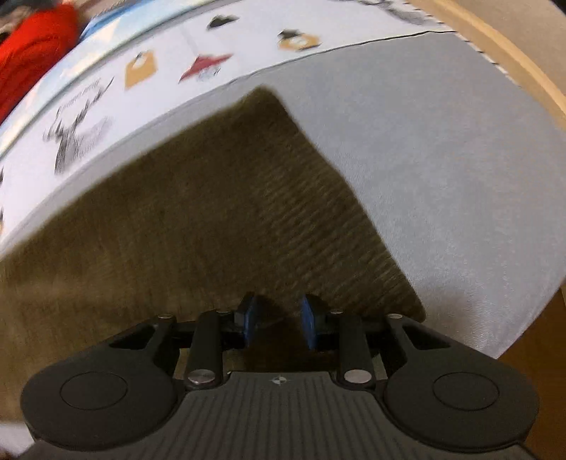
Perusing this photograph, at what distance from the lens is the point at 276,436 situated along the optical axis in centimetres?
3.9

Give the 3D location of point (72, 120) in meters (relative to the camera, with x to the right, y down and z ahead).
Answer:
(-0.377, -0.215, 0.316)

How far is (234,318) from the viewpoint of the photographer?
96 millimetres

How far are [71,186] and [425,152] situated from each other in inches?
14.96

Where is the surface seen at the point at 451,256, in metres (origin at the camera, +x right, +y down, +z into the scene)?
(0.120, 0.010, 0.162)

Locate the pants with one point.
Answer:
[212,212]

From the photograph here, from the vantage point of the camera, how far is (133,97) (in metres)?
0.263

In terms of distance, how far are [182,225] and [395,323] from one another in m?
0.131

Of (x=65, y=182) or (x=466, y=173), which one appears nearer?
(x=466, y=173)

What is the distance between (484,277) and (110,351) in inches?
8.54

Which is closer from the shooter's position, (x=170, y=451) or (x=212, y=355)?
(x=170, y=451)

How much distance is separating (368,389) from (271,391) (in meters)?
0.022

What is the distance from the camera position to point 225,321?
94 millimetres

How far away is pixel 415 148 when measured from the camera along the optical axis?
19.0 cm

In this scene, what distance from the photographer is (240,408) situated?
45mm

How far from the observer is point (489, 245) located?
0.157 metres

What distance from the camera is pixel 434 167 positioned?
18.3 centimetres
